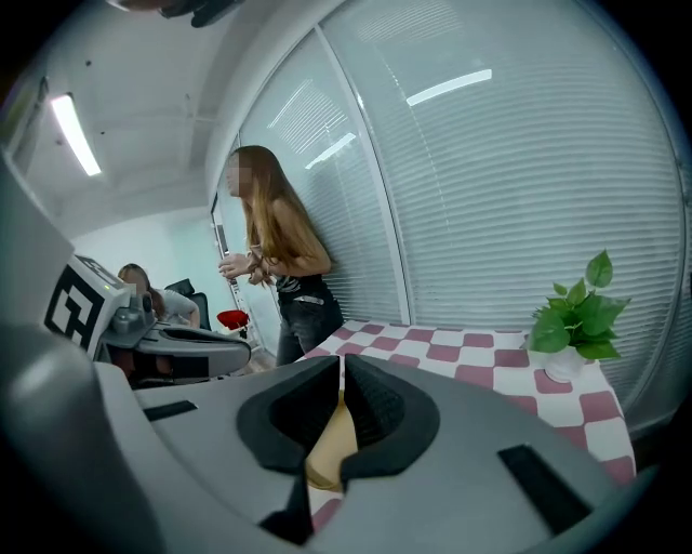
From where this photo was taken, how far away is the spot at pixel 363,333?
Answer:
564 mm
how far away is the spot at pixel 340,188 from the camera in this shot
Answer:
616 mm
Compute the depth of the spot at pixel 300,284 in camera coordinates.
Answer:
635 mm
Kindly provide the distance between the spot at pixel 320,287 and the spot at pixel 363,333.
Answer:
256 mm
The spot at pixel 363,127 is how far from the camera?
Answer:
453 mm
